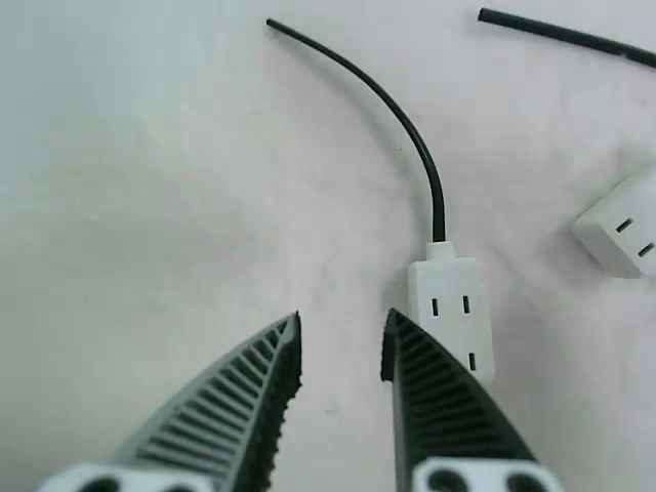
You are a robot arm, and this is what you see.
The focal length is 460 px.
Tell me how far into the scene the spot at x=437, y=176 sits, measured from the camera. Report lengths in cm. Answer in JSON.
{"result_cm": 19.5}

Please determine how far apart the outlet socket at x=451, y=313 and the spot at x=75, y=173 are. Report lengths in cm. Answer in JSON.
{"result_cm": 18.0}

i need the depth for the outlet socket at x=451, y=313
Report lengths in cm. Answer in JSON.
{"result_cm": 17.9}

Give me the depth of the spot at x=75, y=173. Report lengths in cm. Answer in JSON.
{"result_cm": 21.7}

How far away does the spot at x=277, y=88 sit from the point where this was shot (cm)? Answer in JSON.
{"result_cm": 21.0}

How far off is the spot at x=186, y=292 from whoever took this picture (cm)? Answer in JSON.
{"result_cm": 20.9}

